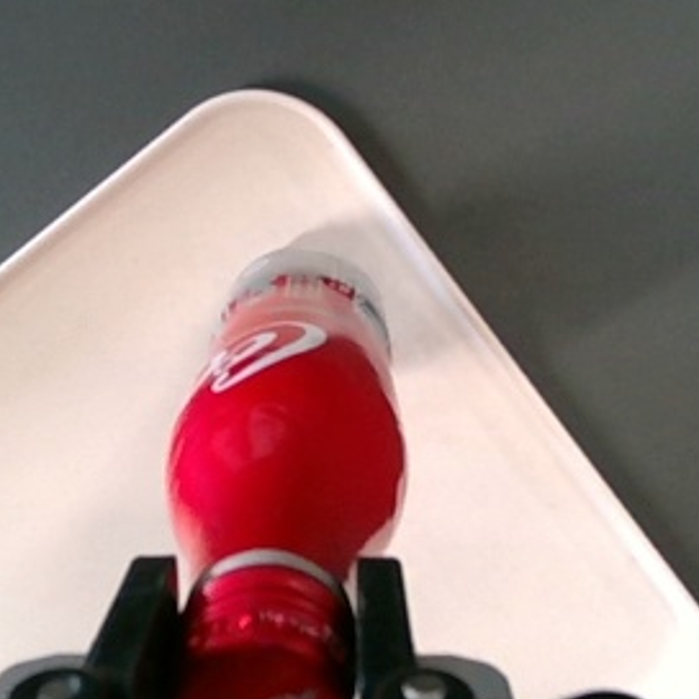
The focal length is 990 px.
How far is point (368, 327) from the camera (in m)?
0.246
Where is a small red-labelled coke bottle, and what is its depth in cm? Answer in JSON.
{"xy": [281, 443], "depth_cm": 17.5}
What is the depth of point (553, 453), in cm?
31.8
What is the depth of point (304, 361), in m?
0.195
